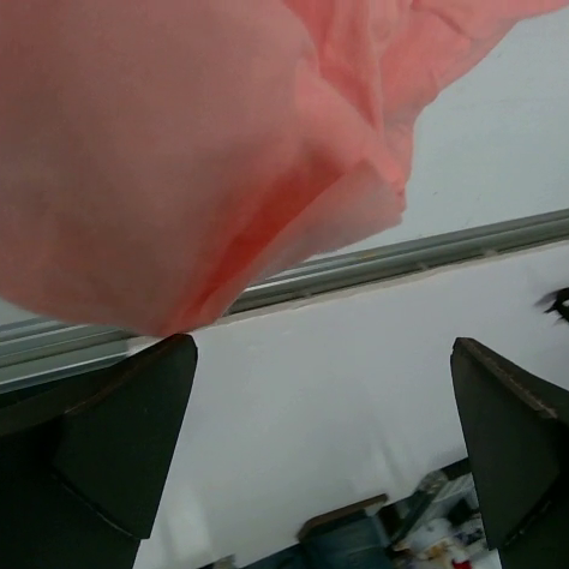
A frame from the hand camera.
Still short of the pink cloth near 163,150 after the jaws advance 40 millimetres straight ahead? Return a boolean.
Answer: True
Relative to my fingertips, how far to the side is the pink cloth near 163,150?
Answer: Left 56 millimetres
